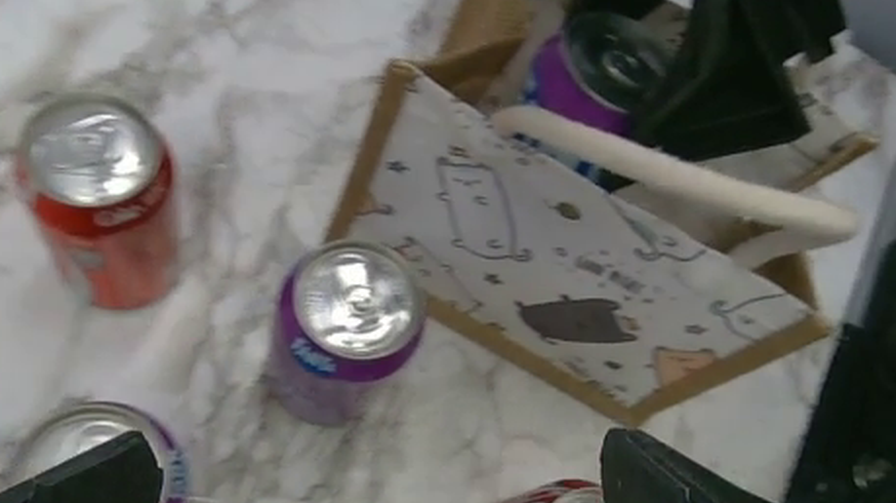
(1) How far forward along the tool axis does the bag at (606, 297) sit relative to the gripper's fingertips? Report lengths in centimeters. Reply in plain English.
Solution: 17.8 cm more.
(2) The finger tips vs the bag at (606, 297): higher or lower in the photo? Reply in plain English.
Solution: The finger tips are lower in the photo.
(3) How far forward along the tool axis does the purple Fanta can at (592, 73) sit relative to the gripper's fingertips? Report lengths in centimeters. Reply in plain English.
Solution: 19.9 cm more.
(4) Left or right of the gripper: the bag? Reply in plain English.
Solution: Right, judging by the image.
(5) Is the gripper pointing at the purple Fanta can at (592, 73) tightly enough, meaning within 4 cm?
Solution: No
